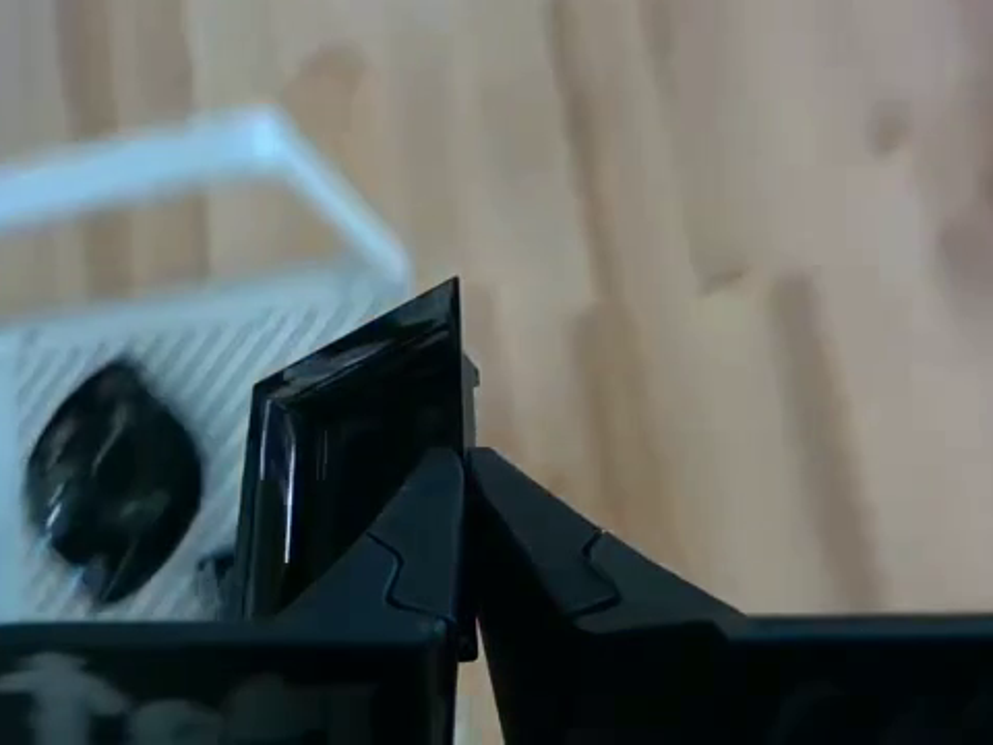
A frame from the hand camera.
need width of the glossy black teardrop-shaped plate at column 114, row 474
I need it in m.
Just about 0.076 m.

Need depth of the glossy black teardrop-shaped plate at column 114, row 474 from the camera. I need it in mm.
297 mm or so.

